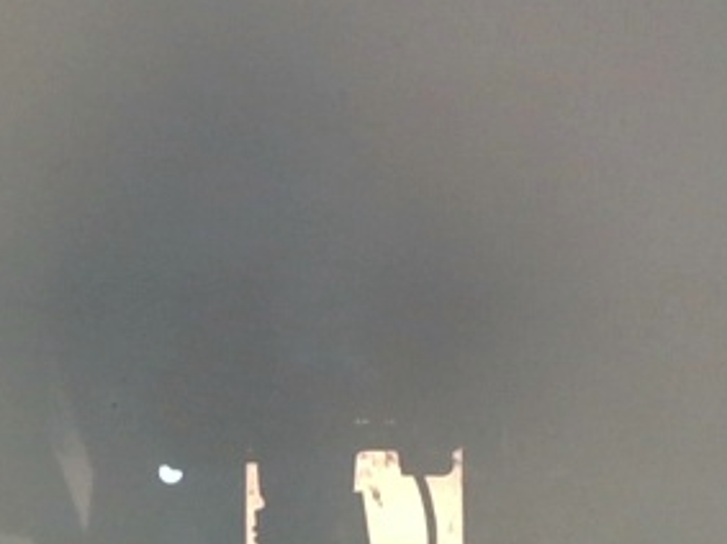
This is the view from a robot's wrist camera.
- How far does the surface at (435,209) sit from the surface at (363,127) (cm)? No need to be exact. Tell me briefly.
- Estimated: 3 cm.
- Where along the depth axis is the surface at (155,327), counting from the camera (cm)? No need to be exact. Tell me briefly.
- It's roughly 31 cm from the lens.
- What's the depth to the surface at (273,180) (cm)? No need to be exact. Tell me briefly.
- Estimated at 32 cm.
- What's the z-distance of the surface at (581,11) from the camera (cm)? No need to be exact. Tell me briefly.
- The depth is 33 cm.
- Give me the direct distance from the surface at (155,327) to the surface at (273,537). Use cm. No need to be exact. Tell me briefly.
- They're about 7 cm apart.
